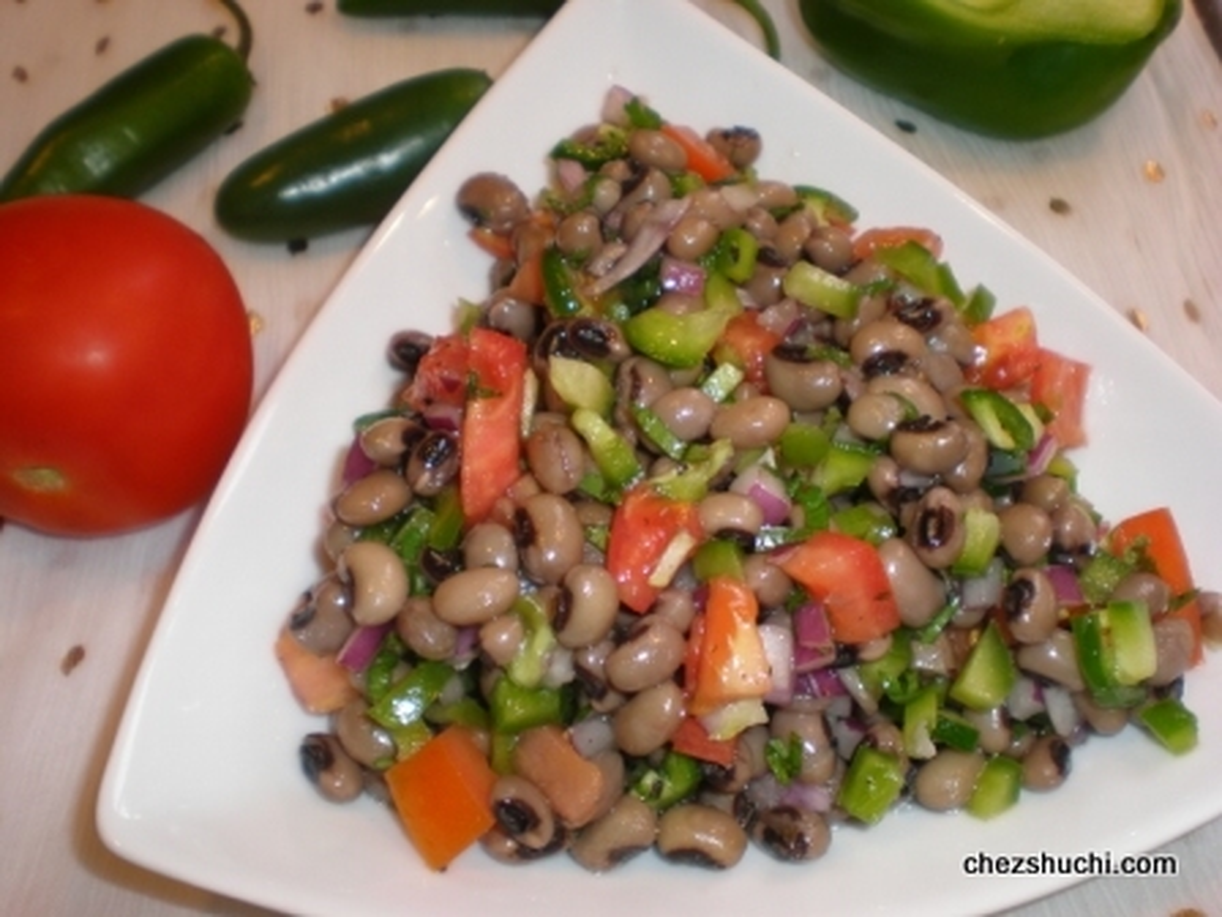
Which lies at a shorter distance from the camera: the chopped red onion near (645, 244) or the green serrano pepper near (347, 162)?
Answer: chopped red onion
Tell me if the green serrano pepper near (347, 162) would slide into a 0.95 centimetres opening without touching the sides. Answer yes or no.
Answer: no
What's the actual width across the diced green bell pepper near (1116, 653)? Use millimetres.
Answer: 11
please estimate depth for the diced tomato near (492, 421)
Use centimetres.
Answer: 31.4
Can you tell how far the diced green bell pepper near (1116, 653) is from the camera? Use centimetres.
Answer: 30.4
